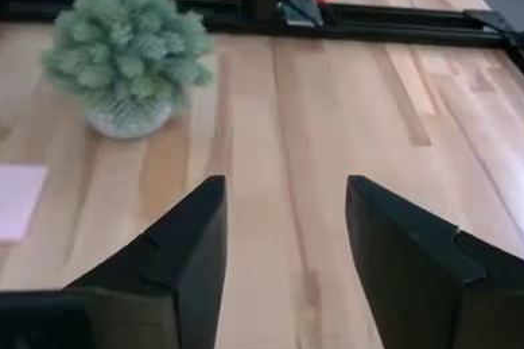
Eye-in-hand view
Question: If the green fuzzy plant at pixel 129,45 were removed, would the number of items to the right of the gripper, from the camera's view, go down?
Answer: no

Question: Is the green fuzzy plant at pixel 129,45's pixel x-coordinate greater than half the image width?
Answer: no

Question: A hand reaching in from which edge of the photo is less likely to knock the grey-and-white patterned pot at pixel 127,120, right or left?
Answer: right

